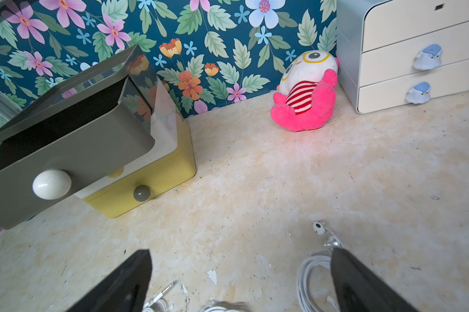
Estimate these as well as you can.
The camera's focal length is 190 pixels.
* **end effector proximity winner the white plastic drawer at (453, 78) vs the knob at (51, 186):** the knob
